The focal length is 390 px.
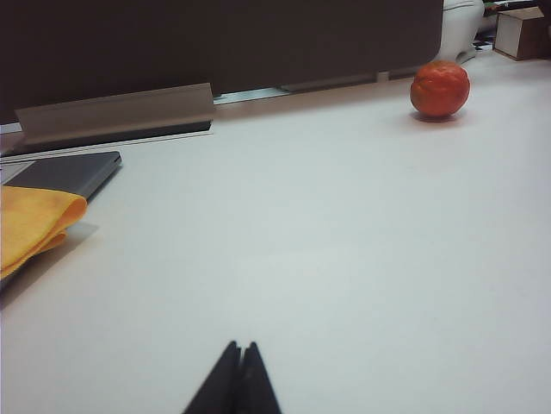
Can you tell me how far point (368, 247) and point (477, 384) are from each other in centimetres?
13.9

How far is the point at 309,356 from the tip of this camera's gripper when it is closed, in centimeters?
17.9

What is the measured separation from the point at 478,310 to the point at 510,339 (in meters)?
0.027

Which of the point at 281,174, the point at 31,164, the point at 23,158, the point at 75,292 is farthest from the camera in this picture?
the point at 23,158

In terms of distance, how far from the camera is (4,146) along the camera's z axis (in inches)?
28.87

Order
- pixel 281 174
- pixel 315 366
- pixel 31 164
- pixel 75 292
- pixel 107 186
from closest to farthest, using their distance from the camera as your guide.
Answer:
1. pixel 315 366
2. pixel 75 292
3. pixel 281 174
4. pixel 107 186
5. pixel 31 164

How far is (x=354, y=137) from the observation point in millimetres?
548

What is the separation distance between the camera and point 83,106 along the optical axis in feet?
2.362

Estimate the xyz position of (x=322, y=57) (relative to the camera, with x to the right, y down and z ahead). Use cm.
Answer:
(7.6, -26.8, 71.1)

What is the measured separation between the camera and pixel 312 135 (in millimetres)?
574

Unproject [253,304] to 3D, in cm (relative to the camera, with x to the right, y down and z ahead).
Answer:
(-2.1, 7.7, 30.6)

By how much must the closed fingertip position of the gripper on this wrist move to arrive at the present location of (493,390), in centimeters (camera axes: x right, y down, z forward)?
(13.1, 6.8, 12.9)

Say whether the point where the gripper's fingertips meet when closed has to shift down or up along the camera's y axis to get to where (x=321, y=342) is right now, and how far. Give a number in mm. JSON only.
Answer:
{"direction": "down", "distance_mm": 57}

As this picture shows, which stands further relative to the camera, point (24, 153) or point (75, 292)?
point (24, 153)

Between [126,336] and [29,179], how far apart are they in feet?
1.113

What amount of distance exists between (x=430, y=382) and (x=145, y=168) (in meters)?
0.456

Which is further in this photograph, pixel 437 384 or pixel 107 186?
pixel 107 186

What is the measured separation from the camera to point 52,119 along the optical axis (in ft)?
2.408

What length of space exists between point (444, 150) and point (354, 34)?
322mm

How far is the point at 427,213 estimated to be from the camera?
376 millimetres

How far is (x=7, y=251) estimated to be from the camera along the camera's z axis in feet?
1.154

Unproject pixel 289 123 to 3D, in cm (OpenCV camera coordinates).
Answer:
(1.5, -13.1, 62.8)

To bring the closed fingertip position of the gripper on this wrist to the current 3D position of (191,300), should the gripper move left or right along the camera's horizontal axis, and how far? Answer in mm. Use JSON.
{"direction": "left", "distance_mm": 64}

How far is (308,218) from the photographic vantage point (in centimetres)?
39.6

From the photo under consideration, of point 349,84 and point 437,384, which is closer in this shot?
point 437,384

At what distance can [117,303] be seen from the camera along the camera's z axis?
1.079 ft

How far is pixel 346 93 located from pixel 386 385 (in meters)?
0.576
